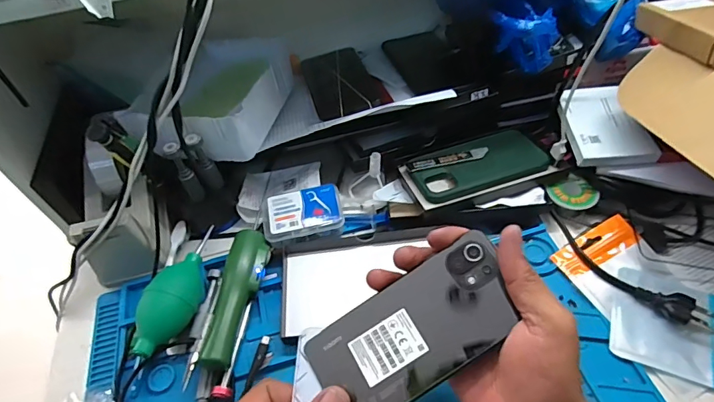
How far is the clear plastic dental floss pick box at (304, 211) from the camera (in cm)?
47.4
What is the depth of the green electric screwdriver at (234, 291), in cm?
42.5
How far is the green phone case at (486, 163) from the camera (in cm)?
49.9
